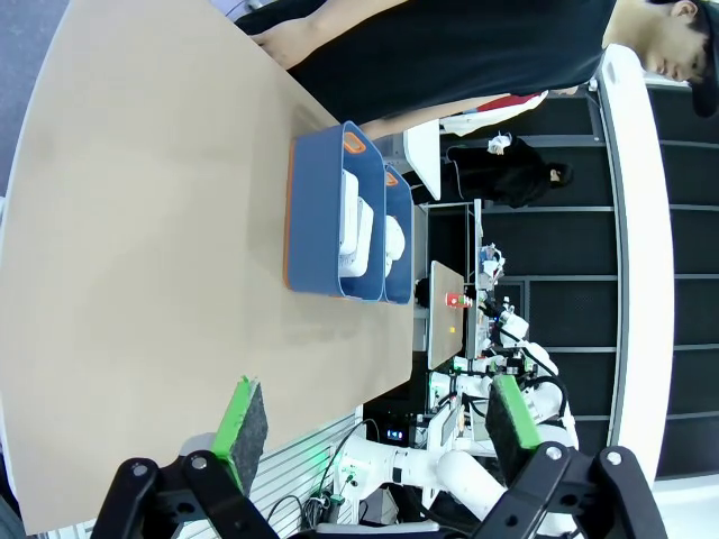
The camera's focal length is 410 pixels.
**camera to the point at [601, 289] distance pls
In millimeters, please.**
Approx. 3954 millimeters.

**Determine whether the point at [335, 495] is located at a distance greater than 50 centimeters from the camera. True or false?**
True.

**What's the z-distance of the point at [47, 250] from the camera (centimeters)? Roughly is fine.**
Approx. 26 centimeters.

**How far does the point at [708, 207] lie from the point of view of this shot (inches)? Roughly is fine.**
Approx. 127 inches.

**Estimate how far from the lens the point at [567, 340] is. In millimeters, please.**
Approx. 4078 millimeters.

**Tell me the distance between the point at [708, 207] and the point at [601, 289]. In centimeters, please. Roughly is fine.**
Approx. 162 centimeters.

